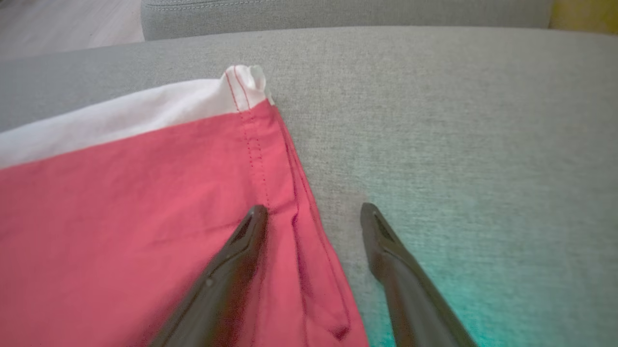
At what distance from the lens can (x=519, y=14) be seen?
0.254 m

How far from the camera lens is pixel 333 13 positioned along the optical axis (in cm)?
28.1

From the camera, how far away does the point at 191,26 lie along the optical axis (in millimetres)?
319

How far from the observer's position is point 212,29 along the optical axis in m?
0.316

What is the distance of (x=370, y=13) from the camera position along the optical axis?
27.5 centimetres

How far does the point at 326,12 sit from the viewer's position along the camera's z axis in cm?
28.2

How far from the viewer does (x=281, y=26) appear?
0.982 ft

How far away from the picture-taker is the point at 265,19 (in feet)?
0.977

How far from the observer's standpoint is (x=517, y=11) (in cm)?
25.2
